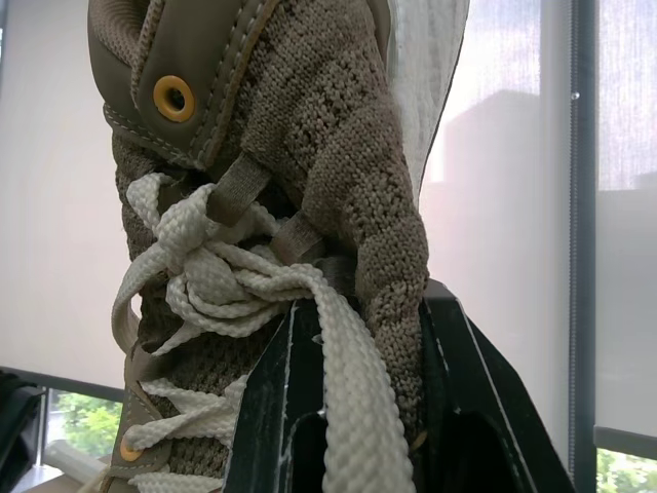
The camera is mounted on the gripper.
For the spot at (332, 261) and the spot at (532, 126), which is farther from the camera?
A: the spot at (532, 126)
B: the spot at (332, 261)
Answer: A
How far is the spot at (437, 422) from me, looking through this camera?
A: 20 mm
B: 62 mm
C: 42 mm
D: 29 mm
Answer: B
What's the z-distance of the spot at (161, 270) from the camera?
A: 91 mm
B: 48 mm
Answer: A
The spot at (437, 422) is how far from the spot at (337, 167)?
A: 46 mm
B: 25 mm
Answer: A
